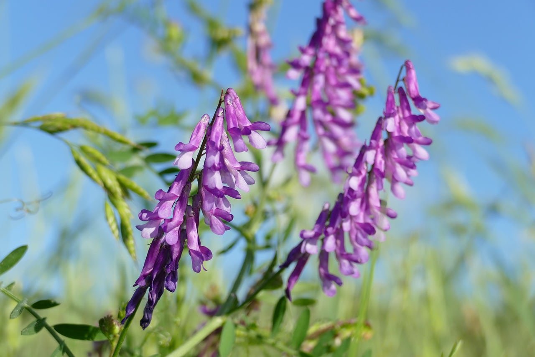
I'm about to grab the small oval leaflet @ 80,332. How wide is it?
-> 0.4 centimetres
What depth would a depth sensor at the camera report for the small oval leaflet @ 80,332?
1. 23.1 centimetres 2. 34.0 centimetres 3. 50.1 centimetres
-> 1. 23.1 centimetres
